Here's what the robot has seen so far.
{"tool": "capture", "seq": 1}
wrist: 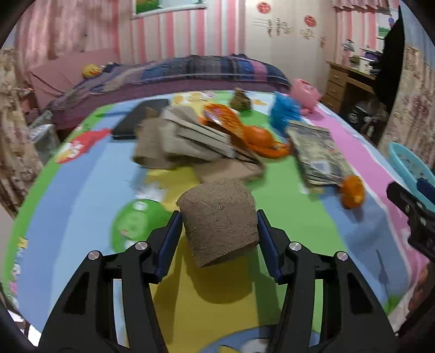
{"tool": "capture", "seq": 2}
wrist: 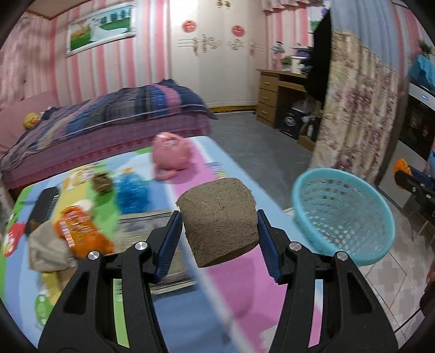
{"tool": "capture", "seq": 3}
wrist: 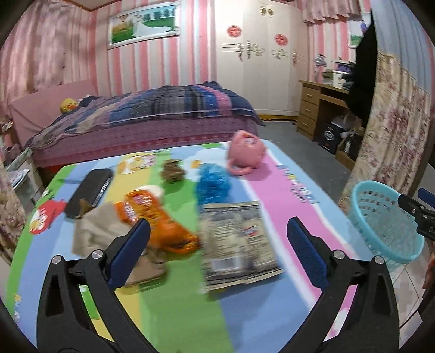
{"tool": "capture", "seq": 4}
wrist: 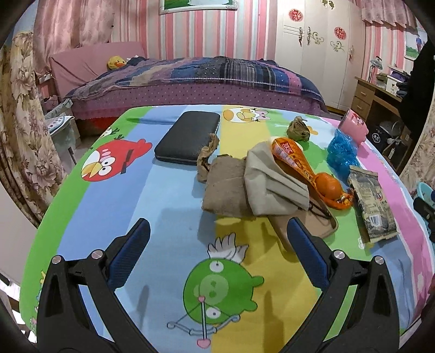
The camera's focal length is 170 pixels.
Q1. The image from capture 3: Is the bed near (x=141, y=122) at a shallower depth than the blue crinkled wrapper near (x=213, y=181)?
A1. No.

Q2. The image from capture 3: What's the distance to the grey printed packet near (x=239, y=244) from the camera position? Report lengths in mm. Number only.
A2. 204

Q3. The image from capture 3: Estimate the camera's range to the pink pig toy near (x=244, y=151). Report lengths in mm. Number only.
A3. 348

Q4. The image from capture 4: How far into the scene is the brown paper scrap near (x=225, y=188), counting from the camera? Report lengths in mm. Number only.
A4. 154

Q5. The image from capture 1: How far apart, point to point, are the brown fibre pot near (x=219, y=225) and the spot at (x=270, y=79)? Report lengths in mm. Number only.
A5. 1119

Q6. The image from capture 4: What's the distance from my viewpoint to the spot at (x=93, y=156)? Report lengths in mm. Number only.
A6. 251

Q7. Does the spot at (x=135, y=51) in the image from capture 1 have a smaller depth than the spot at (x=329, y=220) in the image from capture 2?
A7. No.

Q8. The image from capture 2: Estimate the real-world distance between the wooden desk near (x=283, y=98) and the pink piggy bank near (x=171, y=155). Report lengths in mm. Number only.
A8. 1901

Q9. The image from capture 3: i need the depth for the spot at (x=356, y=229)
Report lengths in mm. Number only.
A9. 214

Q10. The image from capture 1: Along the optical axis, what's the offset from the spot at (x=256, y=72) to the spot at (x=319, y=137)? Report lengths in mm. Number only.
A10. -713

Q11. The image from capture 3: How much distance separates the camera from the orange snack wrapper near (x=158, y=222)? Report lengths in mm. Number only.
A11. 224

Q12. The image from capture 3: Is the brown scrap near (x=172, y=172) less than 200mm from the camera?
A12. No.

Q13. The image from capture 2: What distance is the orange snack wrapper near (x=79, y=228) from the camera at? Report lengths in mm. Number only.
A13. 197

